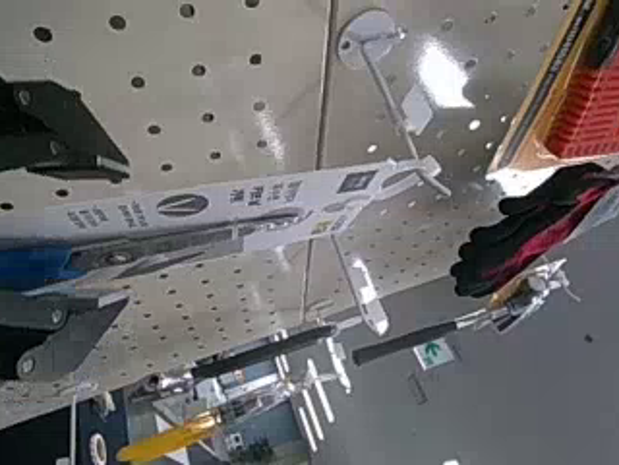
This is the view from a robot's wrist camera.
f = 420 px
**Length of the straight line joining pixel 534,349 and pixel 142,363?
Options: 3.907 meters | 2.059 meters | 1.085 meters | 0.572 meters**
2.059 meters

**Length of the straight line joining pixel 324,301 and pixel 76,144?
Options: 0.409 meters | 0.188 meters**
0.409 meters

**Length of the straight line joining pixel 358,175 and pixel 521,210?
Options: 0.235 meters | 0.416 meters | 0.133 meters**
0.235 meters

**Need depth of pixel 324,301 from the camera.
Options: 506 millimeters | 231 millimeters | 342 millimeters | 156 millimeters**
506 millimeters

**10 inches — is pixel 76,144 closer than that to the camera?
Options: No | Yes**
Yes

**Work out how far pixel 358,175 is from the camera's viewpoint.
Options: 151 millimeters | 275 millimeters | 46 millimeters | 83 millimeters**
151 millimeters

